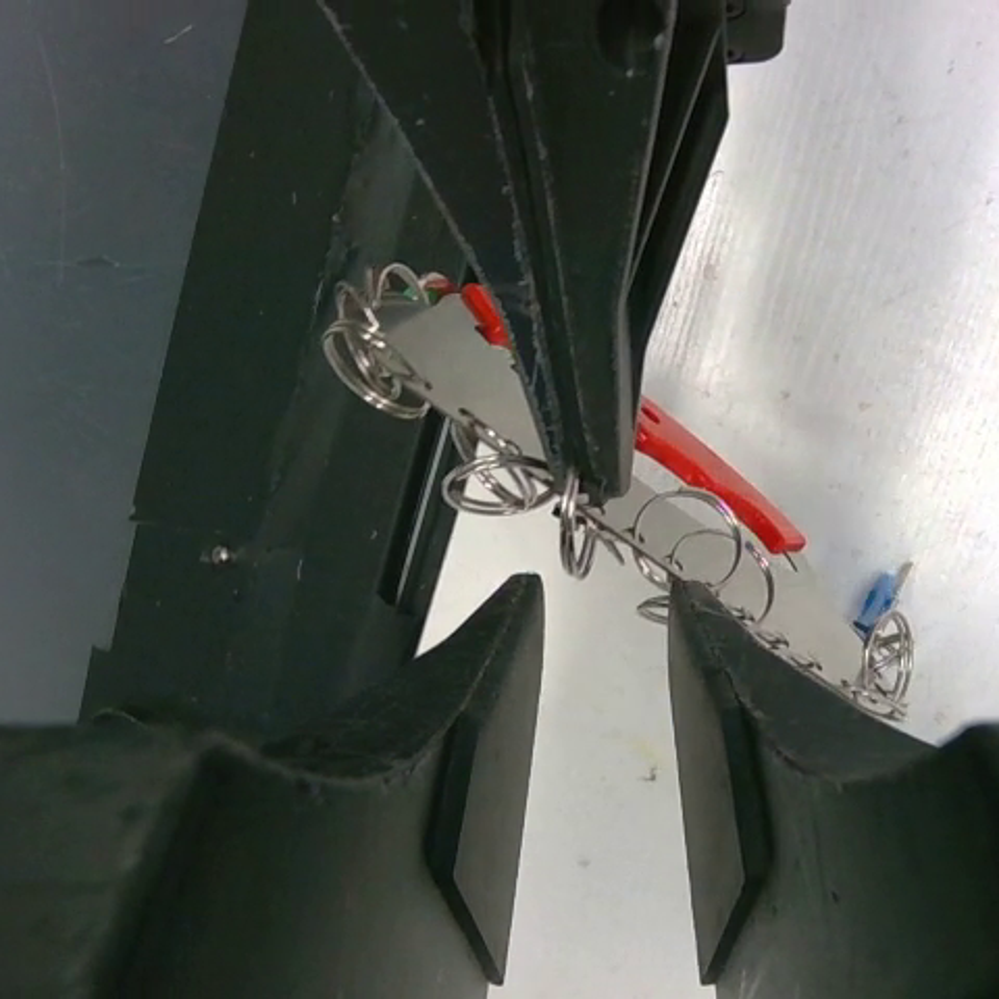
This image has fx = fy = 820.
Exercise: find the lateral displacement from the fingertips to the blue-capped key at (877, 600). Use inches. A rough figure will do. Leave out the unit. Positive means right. 4
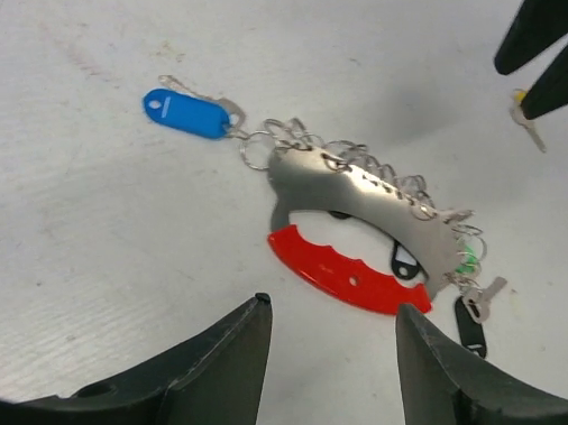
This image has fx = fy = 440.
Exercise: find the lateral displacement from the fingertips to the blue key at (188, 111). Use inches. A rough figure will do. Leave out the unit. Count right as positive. -3
